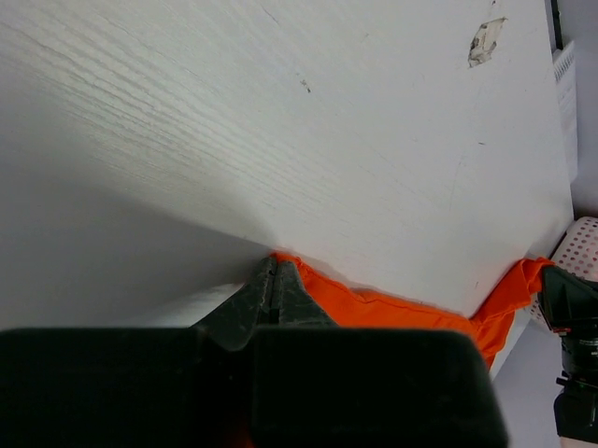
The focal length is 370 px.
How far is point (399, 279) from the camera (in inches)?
9.80

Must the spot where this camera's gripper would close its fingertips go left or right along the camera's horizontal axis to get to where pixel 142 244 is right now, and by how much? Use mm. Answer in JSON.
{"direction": "left", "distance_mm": 41}

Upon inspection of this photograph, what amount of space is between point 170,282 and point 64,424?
0.10m

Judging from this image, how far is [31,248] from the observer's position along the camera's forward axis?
0.09m

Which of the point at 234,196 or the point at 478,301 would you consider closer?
the point at 234,196

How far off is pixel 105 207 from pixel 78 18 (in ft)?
0.15

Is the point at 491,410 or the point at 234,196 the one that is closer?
the point at 491,410

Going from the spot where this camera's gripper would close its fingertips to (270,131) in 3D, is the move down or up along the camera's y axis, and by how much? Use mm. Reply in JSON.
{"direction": "up", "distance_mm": 50}

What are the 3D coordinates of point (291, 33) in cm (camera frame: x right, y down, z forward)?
(0.0, -6.2, 11.6)

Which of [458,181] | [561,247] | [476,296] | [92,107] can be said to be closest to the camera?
[92,107]

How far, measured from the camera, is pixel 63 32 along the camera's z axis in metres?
0.08

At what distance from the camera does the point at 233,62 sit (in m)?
0.11

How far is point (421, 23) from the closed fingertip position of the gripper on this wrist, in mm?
120

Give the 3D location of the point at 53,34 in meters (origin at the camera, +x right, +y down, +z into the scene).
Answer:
(-0.051, -0.042, 0.078)

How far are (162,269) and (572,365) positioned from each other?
631 mm

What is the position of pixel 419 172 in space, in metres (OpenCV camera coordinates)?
(0.071, -0.031, 0.205)

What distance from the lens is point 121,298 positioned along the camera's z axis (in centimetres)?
11.5

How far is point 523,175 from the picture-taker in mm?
334

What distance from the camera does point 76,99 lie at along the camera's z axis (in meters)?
0.09

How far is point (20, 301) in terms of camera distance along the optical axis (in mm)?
96

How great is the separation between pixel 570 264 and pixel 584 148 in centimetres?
21.7

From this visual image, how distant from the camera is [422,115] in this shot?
18.4 cm

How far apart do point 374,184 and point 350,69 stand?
60mm

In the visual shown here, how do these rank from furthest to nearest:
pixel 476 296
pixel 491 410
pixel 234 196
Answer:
pixel 476 296 > pixel 234 196 > pixel 491 410

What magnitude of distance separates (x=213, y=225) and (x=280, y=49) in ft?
0.20

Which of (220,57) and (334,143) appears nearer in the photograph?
(220,57)

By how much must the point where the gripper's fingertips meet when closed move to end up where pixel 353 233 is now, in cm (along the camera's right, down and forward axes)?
(3.7, -1.4, 3.8)
